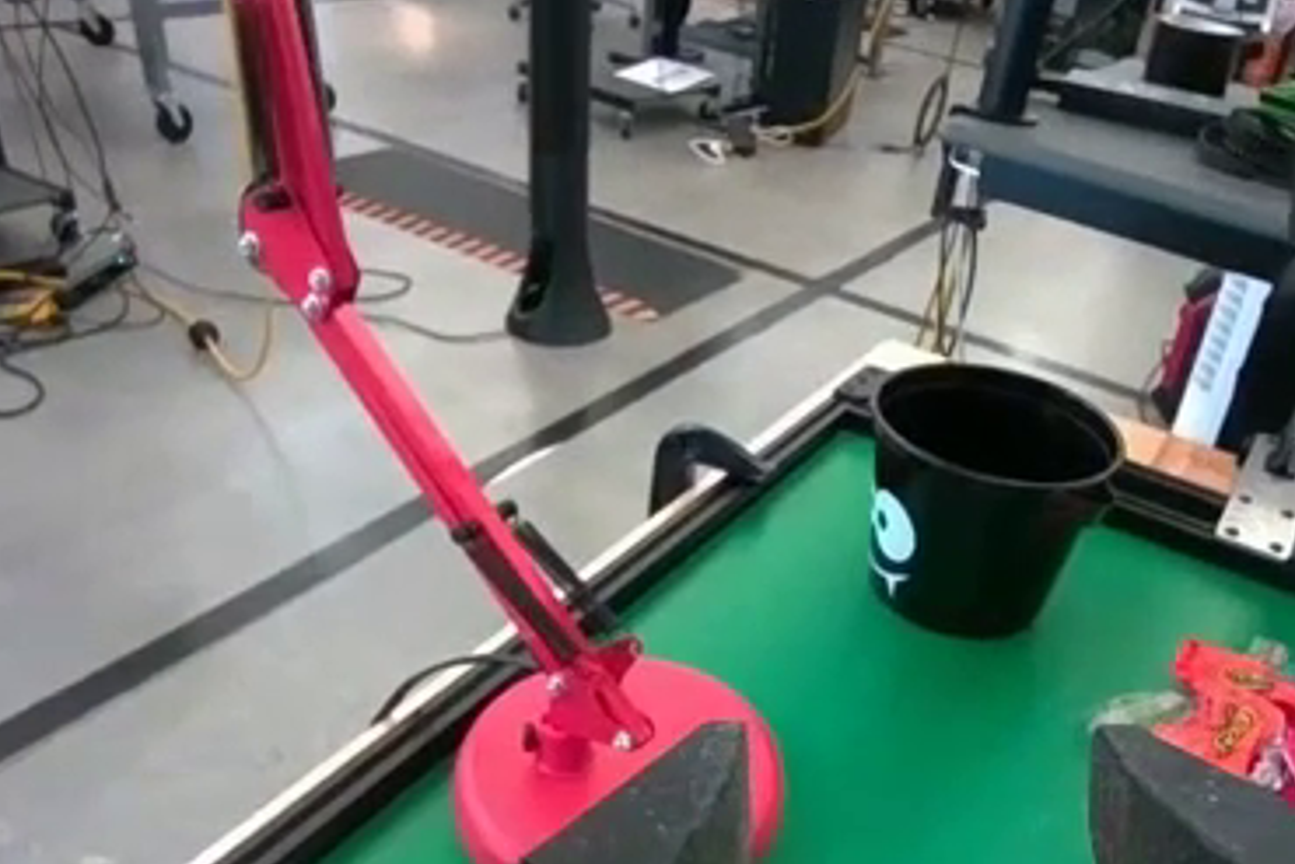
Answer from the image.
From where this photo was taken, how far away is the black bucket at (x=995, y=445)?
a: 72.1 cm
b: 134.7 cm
a: 72.1 cm
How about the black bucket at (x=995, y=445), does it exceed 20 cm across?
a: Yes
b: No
b: No
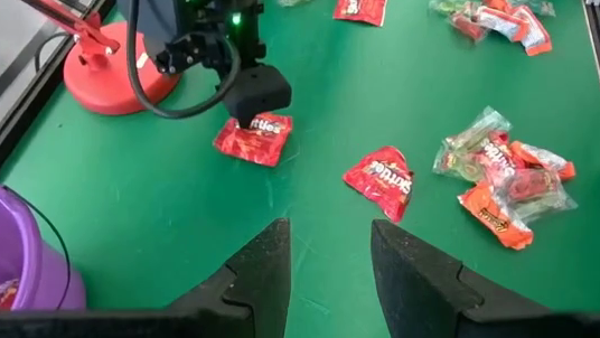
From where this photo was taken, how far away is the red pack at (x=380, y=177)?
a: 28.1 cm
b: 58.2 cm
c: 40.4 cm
c: 40.4 cm
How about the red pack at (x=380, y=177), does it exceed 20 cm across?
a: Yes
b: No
b: No
